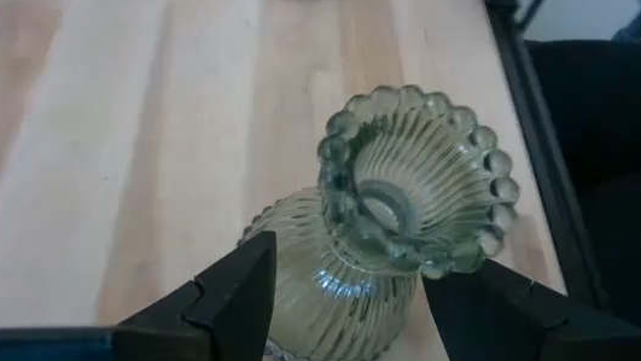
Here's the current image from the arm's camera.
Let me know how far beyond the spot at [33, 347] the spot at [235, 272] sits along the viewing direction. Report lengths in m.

Roughly 0.044 meters.

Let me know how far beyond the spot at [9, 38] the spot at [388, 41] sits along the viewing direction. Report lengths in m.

Roughly 0.053 meters.

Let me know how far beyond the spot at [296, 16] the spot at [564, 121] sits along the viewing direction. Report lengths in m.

Roughly 0.297 meters.

